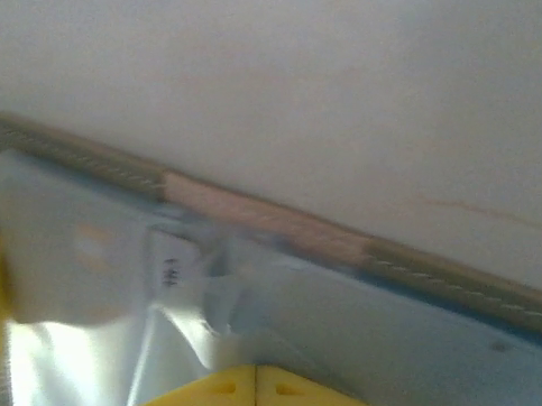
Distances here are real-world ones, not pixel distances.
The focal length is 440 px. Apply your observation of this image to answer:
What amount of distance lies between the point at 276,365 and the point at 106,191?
5.6 cm

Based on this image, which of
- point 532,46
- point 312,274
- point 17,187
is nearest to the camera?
point 532,46

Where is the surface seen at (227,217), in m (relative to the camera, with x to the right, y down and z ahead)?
(-0.009, 0.003, 0.092)

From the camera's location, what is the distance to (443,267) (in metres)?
0.078

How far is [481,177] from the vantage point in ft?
0.235

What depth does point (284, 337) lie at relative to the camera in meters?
0.092

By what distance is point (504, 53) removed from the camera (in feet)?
0.217

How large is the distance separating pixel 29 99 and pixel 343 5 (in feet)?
0.255

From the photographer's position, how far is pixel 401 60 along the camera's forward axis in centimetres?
7.2

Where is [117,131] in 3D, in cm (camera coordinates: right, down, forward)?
(-3.4, -1.6, 9.8)

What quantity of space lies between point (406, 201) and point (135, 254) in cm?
6.1

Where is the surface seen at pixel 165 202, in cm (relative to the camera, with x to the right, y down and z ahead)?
(-2.4, 0.0, 9.8)

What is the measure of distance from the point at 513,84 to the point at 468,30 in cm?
1.0

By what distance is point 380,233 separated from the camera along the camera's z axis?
8.1cm

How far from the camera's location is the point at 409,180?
0.250 feet

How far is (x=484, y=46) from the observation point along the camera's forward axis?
0.067 m

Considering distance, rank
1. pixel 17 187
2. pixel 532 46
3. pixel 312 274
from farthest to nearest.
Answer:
pixel 17 187, pixel 312 274, pixel 532 46

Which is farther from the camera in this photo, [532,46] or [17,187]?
[17,187]

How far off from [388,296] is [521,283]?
0.022 m

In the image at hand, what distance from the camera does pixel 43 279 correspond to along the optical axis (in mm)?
117

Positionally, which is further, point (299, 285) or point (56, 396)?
point (56, 396)

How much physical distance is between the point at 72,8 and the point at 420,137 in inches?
2.98

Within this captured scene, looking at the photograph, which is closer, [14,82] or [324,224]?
[324,224]
